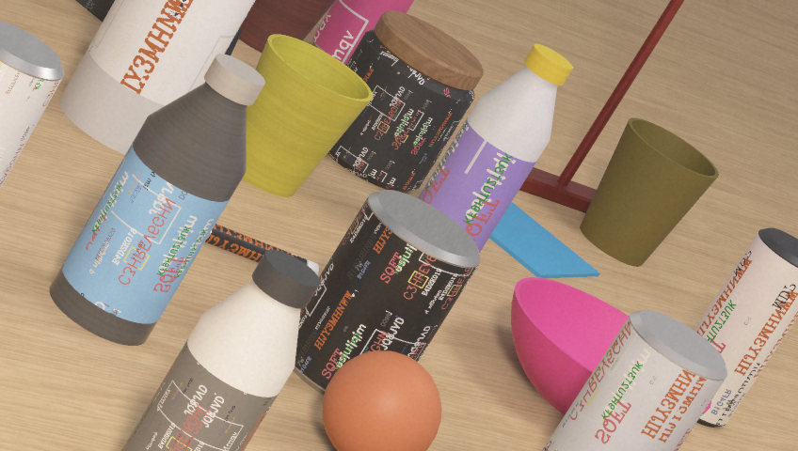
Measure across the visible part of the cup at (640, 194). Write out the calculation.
Physical size ≈ 6.7 cm
Endpoints: (605, 170), (679, 220)
Size in pixels = √((679 - 605)² + (220 - 170)²) = 89 px
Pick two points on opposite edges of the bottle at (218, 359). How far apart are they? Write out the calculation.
Physical size ≈ 5.0 cm
Endpoints: (186, 340), (276, 395)
Size in pixels = √((276 - 186)² + (395 - 340)²) = 105 px
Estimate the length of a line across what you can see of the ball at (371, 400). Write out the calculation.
Physical size ≈ 6.3 cm
Endpoints: (323, 400), (439, 400)
Size in pixels = 439 - 323 = 116 px
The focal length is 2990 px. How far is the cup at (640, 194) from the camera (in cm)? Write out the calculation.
Depth = focal length · physical size / size in pixels = 2990 · 6.7 / 89 = 225.1 cm
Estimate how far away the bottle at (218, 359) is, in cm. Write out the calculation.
Depth = focal length · physical size / size in pixels = 2990 · 5.0 / 105 = 142.4 cm
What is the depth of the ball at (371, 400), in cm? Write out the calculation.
Depth = focal length · physical size / size in pixels = 2990 · 6.3 / 116 = 162.4 cm
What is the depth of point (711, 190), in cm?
256.7
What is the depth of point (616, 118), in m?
2.607
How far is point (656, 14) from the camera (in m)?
3.070
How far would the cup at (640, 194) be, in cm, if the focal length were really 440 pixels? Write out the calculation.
Depth = focal length · physical size / size in pixels = 440 · 6.7 / 89 = 33.1 cm
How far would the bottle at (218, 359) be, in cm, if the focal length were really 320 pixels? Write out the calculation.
Depth = focal length · physical size / size in pixels = 320 · 5.0 / 105 = 15.2 cm
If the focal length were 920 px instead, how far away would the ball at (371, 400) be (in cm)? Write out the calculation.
Depth = focal length · physical size / size in pixels = 920 · 6.3 / 116 = 50.0 cm
